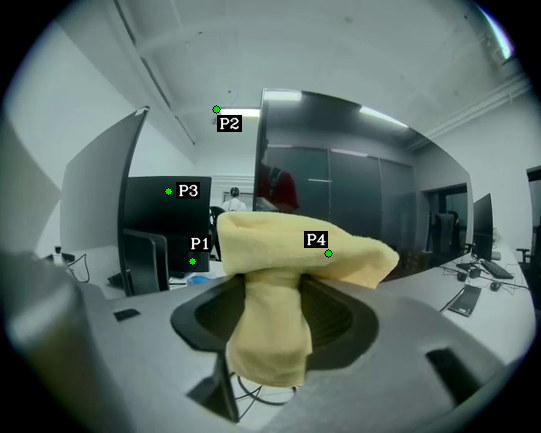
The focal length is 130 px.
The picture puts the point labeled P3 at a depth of 41 cm.
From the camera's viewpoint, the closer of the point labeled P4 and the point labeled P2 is the point labeled P4.
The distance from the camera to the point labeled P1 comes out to 43 cm.
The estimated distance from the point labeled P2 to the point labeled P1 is 325 cm.
